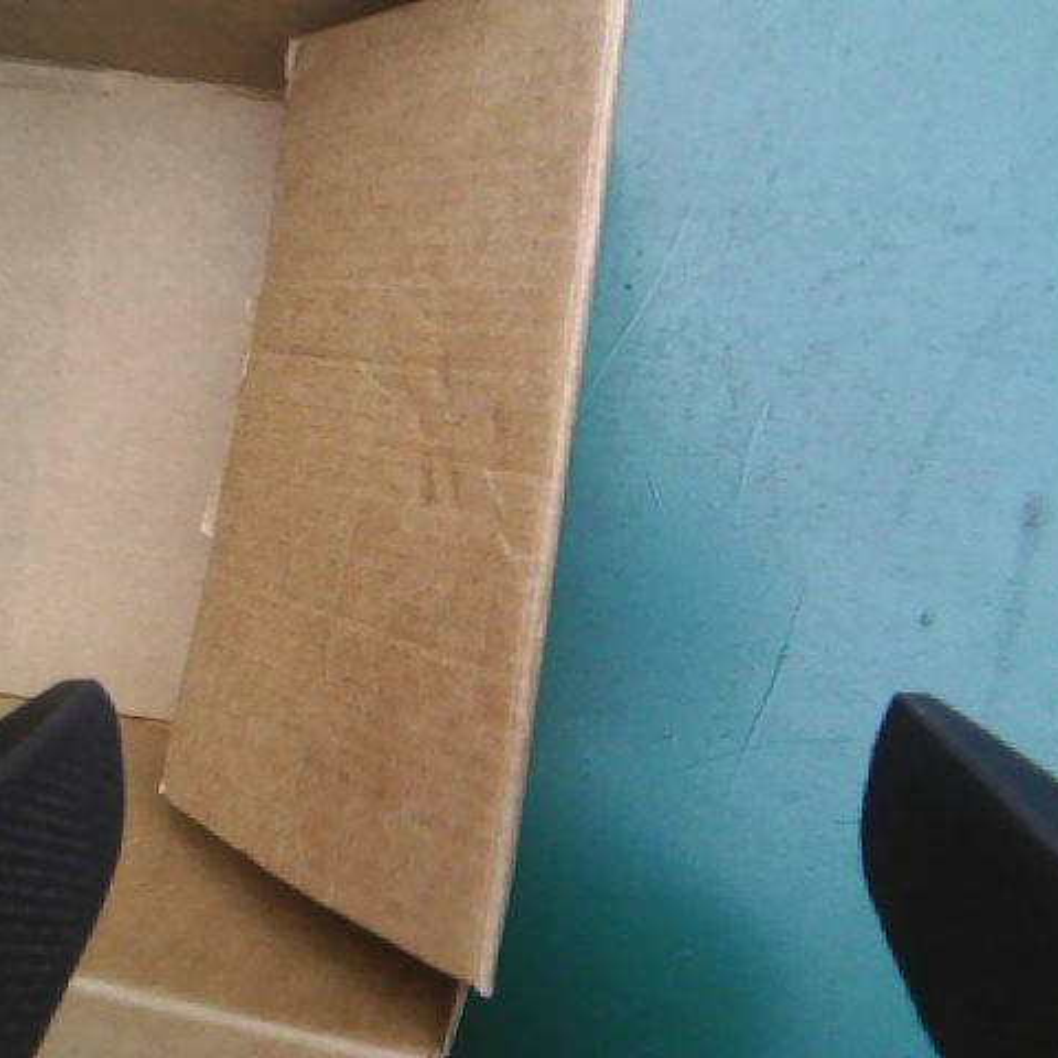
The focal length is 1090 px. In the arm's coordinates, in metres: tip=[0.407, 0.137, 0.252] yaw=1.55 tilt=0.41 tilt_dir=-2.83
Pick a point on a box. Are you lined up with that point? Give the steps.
Box: pixel (186, 307)
Spot straight below the gripper: (532, 695)
Error right in the image ≈ -0.109 m
Error up in the image ≈ 0.083 m
Image right, in the arm's axes = (cos(yaw), sin(yaw)) = (cos(1.55), sin(1.55)) = (0.021, 1.000)
Image up, in the arm's axes = (-sin(yaw), cos(yaw)) = (-1.000, 0.021)
Move = error right * image right + error up * image up = -0.109 * (0.021, 1.000) + 0.083 * (-1.000, 0.021) = (-0.085, -0.107) m
Target = tip + move = (0.407, 0.137) + (-0.085, -0.107) = (0.322, 0.030) m
Distance to move = sqrt((-0.085)^2 + (-0.107)^2) = 0.137 m
Lined up (within 0.02 m)? 0.137 >= 0.02, so no
